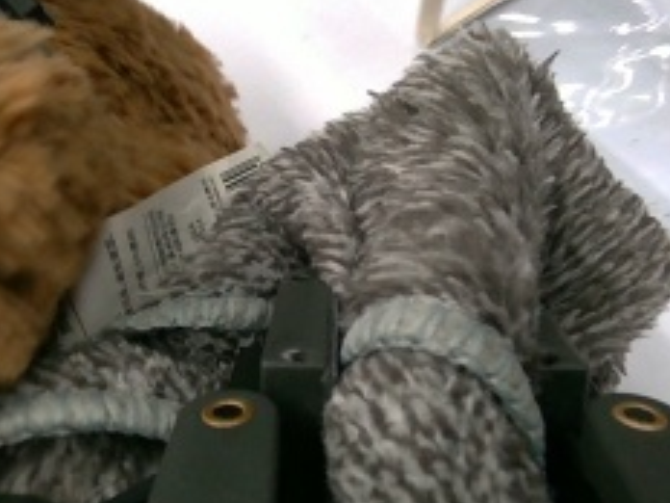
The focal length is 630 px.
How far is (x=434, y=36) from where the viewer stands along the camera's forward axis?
326 mm

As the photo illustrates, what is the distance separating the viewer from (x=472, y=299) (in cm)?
7.7

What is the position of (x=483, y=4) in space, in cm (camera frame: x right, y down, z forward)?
(7.8, -12.9, 33.0)

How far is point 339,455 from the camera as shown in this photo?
0.064 metres

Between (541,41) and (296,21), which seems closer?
(541,41)

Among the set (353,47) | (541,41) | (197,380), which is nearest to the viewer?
(197,380)

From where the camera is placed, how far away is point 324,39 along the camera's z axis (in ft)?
1.169

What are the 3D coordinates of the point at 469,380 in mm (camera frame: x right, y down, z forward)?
(15, 14, 68)

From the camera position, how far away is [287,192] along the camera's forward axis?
0.347ft

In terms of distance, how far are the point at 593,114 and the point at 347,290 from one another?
227mm

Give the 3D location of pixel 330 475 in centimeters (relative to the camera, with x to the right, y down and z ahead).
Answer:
(0.0, 2.3, 6.5)

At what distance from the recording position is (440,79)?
9.9 centimetres

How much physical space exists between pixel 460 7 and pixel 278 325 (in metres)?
0.300

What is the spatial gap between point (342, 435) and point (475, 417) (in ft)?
0.046

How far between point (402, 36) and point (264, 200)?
10.17 inches

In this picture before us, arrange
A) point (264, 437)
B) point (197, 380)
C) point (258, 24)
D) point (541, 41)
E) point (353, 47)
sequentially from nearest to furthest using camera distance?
point (264, 437)
point (197, 380)
point (541, 41)
point (353, 47)
point (258, 24)

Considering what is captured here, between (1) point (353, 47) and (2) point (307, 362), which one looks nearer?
(2) point (307, 362)

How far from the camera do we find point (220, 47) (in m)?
0.375

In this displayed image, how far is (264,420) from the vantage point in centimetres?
6.8

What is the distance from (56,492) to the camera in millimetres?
80

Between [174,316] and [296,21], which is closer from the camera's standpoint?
[174,316]

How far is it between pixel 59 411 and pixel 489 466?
0.185ft
